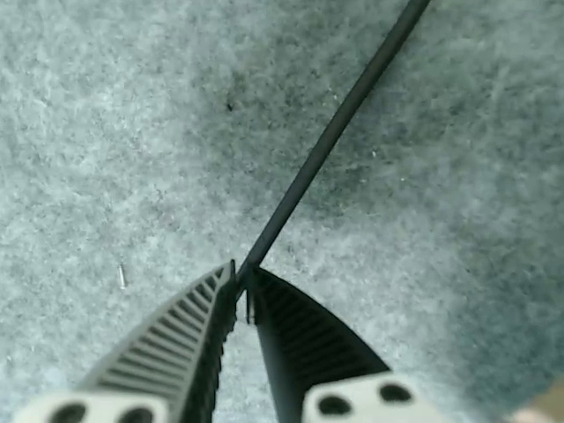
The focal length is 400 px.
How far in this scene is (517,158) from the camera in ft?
0.389

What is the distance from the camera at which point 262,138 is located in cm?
12.5

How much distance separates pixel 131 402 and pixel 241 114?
8.3 cm

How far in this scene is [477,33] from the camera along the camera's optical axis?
10.8 cm

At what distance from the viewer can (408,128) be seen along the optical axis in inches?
4.67

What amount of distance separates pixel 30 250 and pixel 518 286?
6.77 inches

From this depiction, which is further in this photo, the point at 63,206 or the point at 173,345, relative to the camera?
the point at 63,206

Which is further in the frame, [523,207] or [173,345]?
[523,207]

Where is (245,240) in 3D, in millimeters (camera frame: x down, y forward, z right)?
(11, 138, -10)

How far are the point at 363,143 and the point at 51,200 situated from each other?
10.8 cm

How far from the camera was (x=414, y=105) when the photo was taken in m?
0.116

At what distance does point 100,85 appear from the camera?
0.408 feet

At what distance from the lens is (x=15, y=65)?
12.5cm

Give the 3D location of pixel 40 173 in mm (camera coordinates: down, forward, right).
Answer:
(-12, 137, -79)

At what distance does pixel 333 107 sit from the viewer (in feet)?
0.393

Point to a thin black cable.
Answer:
(336, 132)

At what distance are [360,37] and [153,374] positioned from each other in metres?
0.099
